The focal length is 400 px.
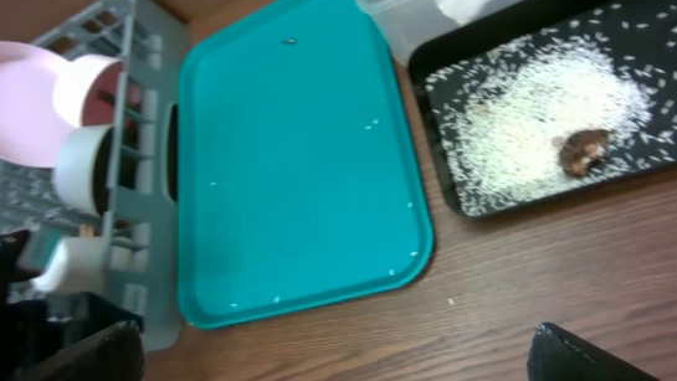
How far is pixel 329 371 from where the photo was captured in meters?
0.384

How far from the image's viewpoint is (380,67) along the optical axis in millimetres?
460

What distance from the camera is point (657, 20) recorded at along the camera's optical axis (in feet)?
1.154

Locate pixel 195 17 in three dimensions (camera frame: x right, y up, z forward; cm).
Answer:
(-23.1, 27.9, 65.0)

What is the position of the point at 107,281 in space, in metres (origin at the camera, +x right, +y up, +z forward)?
(-0.236, -0.093, 0.407)

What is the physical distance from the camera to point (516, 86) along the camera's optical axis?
38.8 centimetres

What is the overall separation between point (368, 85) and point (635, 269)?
30.7 centimetres

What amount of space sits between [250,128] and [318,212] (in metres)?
0.162

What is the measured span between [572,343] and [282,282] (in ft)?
1.222

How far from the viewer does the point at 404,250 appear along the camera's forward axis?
385mm

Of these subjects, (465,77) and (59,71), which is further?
(59,71)

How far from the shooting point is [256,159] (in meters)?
0.500

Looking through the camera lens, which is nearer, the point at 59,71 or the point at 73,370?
the point at 73,370

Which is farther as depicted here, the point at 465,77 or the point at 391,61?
the point at 391,61

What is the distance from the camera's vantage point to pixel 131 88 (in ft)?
1.699

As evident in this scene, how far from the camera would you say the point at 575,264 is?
1.062 feet

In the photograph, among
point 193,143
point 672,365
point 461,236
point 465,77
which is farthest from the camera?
point 193,143

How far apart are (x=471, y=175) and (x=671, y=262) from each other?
16.2 cm

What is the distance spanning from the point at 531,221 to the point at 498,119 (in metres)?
0.102

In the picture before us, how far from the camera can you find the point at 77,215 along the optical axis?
0.509 metres

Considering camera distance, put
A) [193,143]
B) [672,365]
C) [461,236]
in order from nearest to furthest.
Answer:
[672,365], [461,236], [193,143]

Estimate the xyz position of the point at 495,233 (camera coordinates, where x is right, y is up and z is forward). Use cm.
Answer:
(13.9, -3.9, 35.8)

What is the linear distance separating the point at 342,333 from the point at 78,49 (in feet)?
2.061
